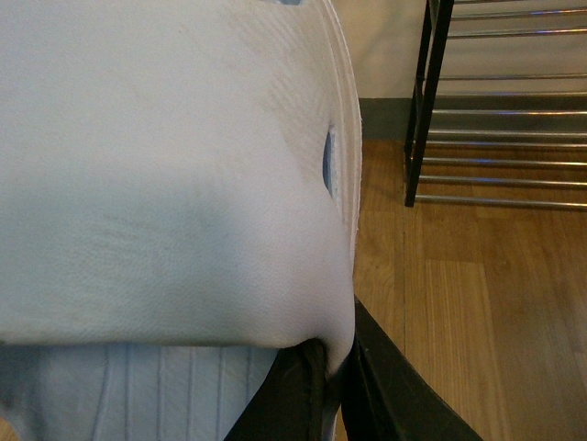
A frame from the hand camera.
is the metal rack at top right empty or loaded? Empty, in the part that shows
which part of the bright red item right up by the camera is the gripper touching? It's not red, it's pale blue
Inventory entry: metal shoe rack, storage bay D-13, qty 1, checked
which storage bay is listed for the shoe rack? The shoe rack is listed in storage bay D-13.
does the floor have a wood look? Yes, brown wood-look planks
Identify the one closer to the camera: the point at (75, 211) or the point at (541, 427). point at (75, 211)
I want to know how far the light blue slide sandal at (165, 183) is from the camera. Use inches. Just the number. 2.5
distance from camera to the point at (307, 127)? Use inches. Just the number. 3.1
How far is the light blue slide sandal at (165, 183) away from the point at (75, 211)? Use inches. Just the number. 0.6
